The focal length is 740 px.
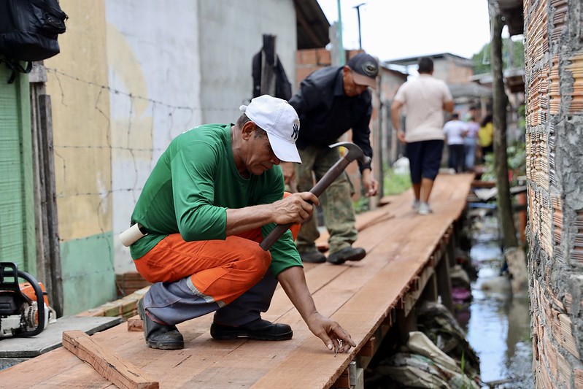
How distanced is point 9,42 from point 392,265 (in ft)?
11.1

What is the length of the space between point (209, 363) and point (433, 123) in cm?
639

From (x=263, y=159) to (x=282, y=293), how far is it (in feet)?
5.97

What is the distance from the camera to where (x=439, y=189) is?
13.2 m

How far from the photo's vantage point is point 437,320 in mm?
6914

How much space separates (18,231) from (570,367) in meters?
3.35

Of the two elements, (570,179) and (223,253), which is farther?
(223,253)

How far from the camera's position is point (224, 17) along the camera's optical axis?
10359mm

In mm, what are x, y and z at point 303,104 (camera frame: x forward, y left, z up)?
(5777, -91, 702)

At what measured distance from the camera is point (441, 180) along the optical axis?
1508 centimetres

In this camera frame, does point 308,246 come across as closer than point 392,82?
Yes

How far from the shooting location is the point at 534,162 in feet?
11.0

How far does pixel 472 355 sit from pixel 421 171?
3.24m

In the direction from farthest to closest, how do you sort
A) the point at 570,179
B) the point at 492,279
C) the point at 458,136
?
the point at 458,136 → the point at 492,279 → the point at 570,179

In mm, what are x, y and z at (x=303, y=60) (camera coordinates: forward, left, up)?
(11484, -191, 2072)

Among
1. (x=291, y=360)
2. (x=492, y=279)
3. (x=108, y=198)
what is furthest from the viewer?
(x=492, y=279)

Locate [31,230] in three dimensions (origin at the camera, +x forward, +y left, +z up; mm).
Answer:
(4691, 1642, -225)

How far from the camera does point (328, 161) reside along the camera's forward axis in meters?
6.13

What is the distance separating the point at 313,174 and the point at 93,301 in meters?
2.19

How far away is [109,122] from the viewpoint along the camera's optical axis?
602cm

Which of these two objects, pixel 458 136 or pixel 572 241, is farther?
pixel 458 136

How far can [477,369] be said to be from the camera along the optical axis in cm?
660

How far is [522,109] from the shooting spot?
11.7 m
